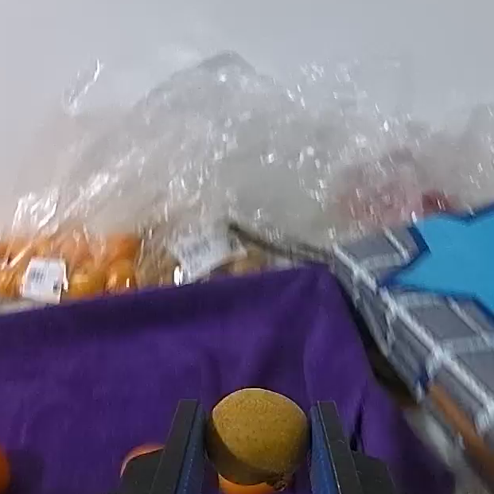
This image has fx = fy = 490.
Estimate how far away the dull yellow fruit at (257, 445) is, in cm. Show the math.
Real span ≈ 2.3 cm
Edges: (257, 388), (257, 483)
Span in the image = 483 - 388 = 95 px
Depth = focal length * real span / span in the image = 490 * 2.3 / 95 = 11.9 cm
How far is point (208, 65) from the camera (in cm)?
43.1
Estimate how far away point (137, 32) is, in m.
0.415
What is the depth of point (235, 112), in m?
0.434
